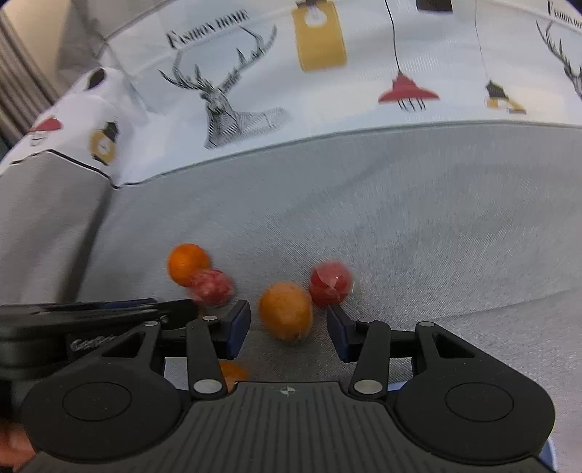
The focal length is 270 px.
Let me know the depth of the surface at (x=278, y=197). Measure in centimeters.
25.5
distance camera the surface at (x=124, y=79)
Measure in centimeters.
34.7
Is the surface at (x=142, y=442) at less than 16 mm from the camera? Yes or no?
no
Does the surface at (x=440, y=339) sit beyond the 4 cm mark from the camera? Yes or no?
yes
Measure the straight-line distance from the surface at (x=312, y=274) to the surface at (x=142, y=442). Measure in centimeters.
15.9
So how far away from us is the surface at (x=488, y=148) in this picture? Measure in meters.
0.212
